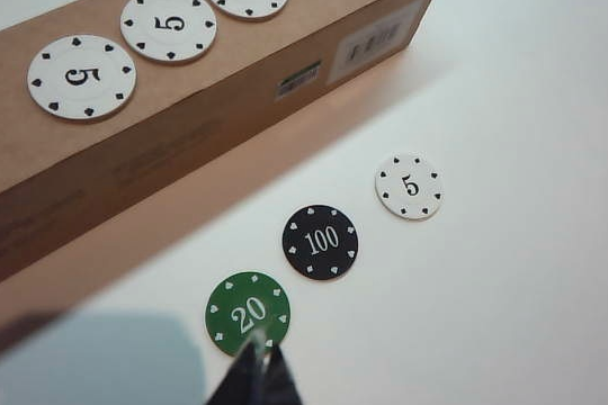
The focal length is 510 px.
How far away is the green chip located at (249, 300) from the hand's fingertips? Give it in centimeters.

That's about 14.6 cm.

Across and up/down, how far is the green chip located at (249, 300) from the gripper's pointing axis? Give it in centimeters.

You'd move 2.0 cm to the left and 9.3 cm down.

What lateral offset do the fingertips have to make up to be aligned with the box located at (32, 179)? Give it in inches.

3.5 in to the left.

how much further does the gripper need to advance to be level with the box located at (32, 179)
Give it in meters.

Around 0.088 m forward.

